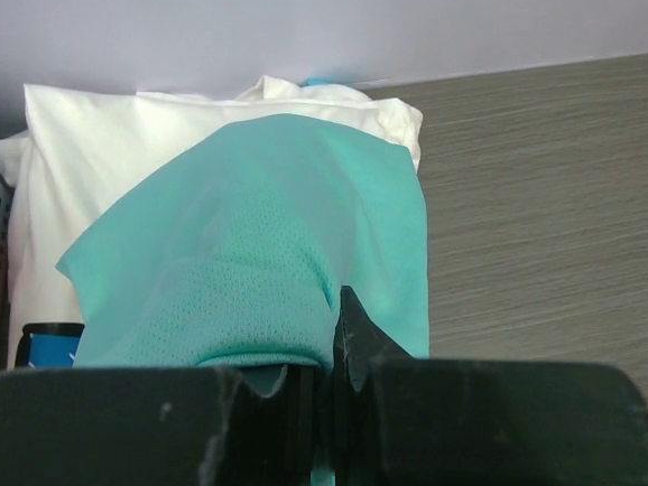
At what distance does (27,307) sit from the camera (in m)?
0.274

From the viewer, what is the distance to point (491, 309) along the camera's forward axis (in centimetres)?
31.9

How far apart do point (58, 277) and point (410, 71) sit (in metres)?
0.295

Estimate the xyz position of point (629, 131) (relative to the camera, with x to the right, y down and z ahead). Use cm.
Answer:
(25.2, -9.2, 35.3)

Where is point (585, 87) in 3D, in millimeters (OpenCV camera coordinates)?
(221, -131, 362)

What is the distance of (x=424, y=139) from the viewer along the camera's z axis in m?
0.350

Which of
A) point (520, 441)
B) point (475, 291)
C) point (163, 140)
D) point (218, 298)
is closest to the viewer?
point (520, 441)

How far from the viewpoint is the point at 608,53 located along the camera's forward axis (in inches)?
14.38

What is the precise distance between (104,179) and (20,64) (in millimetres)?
89

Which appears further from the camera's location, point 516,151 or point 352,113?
point 516,151

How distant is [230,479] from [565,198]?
366 millimetres

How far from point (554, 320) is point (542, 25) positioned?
218mm

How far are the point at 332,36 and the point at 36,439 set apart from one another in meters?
0.310

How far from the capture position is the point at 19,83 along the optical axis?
0.972 ft

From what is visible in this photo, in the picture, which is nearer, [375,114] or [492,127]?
[375,114]

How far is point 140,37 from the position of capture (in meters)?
0.273

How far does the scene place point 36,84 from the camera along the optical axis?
299mm

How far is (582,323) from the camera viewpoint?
1.038 ft

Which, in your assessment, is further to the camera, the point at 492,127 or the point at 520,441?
the point at 492,127

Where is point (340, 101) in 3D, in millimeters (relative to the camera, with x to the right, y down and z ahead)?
(12, -104, 320)

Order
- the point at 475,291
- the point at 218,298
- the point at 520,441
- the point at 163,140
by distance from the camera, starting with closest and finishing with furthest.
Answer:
the point at 520,441 → the point at 218,298 → the point at 163,140 → the point at 475,291

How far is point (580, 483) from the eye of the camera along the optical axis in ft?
0.094
